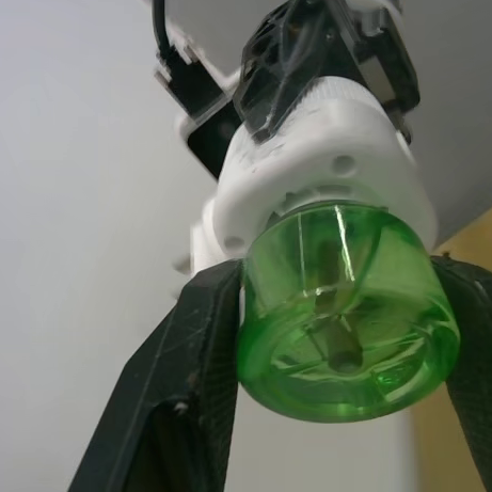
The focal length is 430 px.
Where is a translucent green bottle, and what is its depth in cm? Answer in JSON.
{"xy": [349, 337], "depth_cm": 7.9}
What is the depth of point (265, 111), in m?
0.105
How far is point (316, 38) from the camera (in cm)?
12.0
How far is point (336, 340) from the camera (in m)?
0.080
